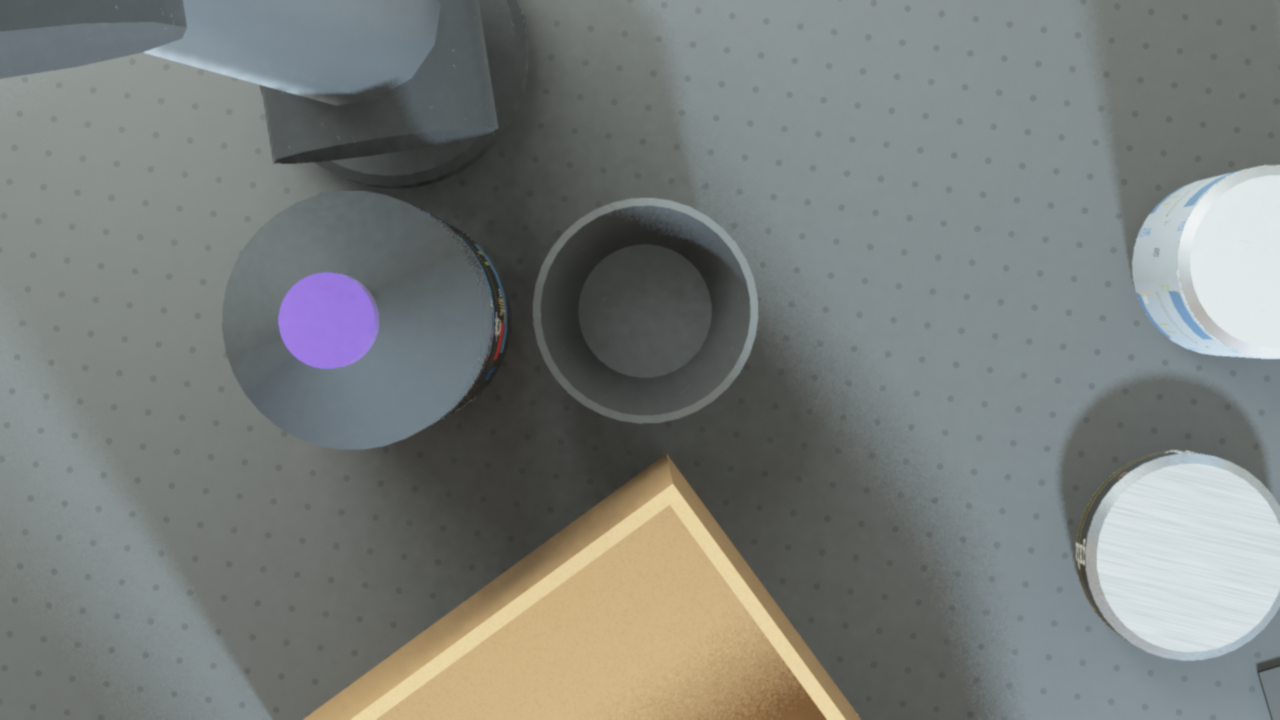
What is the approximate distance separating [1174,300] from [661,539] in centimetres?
23.7

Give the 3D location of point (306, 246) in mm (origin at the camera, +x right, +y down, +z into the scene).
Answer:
(-109, -37, 945)

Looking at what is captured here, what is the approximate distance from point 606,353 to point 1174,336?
235 millimetres

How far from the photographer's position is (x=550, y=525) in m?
1.211

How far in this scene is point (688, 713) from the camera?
1.210 meters

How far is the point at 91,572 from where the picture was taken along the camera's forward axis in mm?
1212

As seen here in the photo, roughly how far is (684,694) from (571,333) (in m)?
0.160

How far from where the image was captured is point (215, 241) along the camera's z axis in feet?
3.968

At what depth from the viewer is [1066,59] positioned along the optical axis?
1.209 metres

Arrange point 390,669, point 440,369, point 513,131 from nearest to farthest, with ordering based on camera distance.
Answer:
point 440,369 < point 390,669 < point 513,131

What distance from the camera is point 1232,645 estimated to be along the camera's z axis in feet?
3.867

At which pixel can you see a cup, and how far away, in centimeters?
[645,310], 120.6 centimeters

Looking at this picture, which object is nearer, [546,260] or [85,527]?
[546,260]

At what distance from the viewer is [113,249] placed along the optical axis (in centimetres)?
121.0

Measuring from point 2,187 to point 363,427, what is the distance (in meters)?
0.316

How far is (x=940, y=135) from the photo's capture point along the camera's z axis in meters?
1.209

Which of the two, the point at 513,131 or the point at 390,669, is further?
the point at 513,131

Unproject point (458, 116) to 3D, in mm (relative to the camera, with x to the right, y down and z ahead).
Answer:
(-66, -88, 1047)
